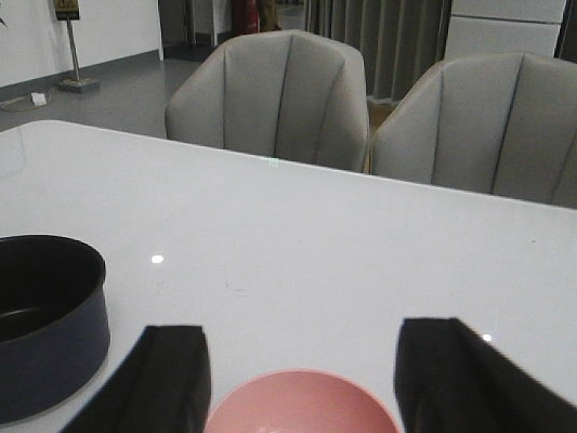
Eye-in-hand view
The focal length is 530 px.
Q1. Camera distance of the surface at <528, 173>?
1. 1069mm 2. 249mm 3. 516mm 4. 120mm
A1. 1

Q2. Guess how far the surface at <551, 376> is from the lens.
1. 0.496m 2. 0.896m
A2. 1

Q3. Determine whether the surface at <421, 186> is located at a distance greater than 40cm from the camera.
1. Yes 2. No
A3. 1

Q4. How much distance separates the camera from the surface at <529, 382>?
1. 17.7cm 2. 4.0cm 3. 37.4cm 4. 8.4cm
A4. 4

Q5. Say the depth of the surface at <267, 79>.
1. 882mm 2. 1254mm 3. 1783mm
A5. 2

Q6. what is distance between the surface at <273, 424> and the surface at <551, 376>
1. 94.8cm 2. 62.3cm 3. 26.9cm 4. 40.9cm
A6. 3

